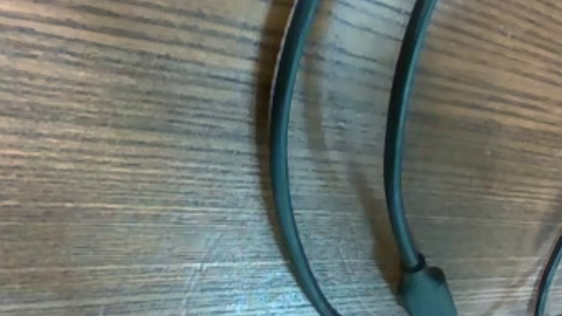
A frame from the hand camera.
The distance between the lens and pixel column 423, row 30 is 12.7cm.
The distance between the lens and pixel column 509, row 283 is 19.7cm.
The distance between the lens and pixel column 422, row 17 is 12.6cm.
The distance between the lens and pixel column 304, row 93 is 12.2cm.
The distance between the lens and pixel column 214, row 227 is 12.5cm.
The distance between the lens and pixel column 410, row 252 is 15.0cm.
